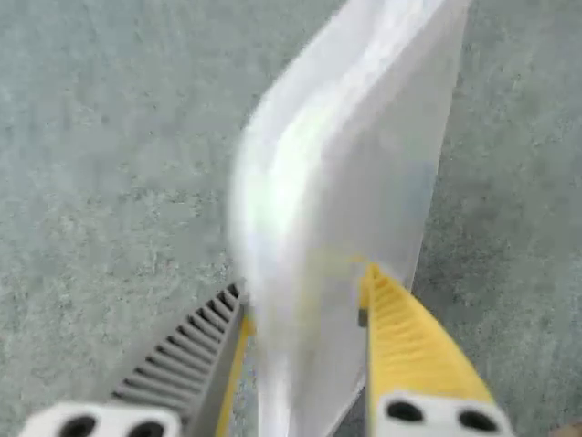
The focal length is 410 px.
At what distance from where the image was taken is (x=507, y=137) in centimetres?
30.6

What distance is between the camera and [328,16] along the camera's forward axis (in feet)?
1.017

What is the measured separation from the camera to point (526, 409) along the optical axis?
0.279m

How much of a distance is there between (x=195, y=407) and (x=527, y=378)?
0.280 m

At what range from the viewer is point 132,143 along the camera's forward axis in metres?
0.285

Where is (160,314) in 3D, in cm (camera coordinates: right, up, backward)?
(-8.5, -6.2, -26.9)

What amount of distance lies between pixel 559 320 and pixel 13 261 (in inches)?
14.57

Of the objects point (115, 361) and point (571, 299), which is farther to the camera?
point (571, 299)

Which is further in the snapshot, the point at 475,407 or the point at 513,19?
the point at 513,19

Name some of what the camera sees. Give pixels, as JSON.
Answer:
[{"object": "pouch", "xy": [365, 136]}]

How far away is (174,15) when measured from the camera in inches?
11.89

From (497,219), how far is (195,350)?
26.7 centimetres

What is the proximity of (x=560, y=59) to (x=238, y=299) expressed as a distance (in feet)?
1.086

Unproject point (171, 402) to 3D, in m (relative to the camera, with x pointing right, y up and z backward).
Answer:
(-0.022, -0.034, -0.077)

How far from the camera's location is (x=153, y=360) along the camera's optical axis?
8.8 cm

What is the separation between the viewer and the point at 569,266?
0.972 feet

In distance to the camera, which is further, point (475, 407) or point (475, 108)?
point (475, 108)

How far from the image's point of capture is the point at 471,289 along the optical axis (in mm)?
288
